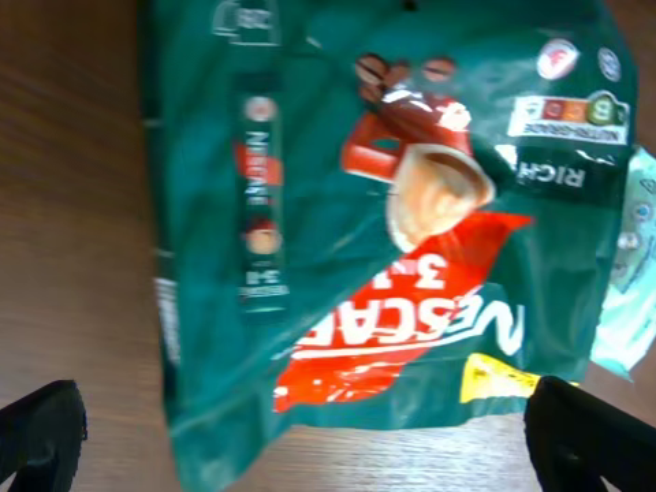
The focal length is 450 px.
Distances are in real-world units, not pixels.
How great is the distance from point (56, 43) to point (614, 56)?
0.227 m

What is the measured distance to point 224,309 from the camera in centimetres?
14.6

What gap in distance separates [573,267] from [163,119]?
0.570 ft

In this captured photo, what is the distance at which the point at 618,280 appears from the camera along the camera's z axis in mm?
250

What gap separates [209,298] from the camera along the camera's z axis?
0.145 metres

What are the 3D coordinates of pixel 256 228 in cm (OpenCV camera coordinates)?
(-2.4, -0.6, 14.5)

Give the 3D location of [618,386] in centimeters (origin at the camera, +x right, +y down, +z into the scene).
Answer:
(20.2, 9.7, 31.2)

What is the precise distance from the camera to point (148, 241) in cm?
20.6

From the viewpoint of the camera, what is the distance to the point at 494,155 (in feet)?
0.587

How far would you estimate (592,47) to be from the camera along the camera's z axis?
171 mm

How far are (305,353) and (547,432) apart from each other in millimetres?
105

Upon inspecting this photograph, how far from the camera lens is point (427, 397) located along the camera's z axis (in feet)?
0.720

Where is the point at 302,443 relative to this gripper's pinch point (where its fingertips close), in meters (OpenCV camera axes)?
(-0.010, 0.076, 0.151)

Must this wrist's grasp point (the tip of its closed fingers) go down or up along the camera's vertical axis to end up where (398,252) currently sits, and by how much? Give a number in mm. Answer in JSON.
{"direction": "up", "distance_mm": 32}

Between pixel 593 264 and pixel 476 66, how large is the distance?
3.91 inches

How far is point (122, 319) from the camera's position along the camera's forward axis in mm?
208

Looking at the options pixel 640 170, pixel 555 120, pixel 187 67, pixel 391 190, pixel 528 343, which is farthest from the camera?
pixel 640 170

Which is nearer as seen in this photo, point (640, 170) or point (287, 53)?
point (287, 53)

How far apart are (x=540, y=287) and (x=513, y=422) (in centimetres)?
13.6

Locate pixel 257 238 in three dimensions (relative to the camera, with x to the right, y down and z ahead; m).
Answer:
(-0.023, -0.002, 0.145)

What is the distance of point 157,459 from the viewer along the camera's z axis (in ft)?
0.737

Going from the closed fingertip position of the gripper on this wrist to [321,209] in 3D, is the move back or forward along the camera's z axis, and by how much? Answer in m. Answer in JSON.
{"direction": "forward", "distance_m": 0.055}

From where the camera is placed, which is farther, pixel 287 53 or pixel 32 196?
pixel 32 196

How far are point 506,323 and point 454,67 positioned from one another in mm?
112

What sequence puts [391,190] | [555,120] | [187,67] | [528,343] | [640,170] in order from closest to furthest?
[187,67]
[391,190]
[555,120]
[528,343]
[640,170]

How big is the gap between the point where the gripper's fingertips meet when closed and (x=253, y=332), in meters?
0.059
